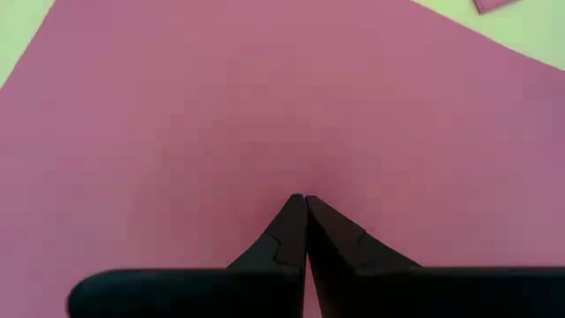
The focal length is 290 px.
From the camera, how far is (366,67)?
0.365 ft

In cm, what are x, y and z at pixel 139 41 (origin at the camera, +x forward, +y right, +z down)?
(10.8, -5.3, -4.5)

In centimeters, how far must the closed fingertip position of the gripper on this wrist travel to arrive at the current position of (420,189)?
4.5

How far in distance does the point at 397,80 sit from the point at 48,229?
0.14 metres

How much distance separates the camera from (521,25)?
0.384 feet

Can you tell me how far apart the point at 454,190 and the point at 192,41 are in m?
0.12

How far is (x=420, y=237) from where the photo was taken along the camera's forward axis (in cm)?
11.1

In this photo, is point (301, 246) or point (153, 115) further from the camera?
point (153, 115)

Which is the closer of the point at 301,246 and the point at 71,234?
the point at 301,246

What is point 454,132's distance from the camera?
113 millimetres

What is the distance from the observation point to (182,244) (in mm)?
103

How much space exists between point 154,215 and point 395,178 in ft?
0.30

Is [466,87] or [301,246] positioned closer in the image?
[301,246]

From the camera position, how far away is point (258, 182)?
10.8cm

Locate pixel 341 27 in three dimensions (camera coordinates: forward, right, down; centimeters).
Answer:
(11.2, 2.4, -5.2)

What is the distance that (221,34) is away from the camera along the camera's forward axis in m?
0.11

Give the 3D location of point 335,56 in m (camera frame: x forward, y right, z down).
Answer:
(0.111, 0.021, -0.040)

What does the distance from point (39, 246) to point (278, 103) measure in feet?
0.33

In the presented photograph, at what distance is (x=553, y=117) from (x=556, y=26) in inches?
1.49

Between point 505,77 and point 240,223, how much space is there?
0.396 ft

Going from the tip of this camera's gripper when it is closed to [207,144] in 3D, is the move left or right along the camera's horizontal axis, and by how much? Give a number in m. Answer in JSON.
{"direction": "left", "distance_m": 0.038}

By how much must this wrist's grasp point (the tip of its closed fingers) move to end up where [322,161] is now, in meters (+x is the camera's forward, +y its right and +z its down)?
(0.000, 0.005, -0.018)

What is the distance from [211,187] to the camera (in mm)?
106

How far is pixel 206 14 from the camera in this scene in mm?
110

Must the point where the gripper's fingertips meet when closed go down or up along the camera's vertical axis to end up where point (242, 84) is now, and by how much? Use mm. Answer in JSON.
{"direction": "up", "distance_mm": 47}
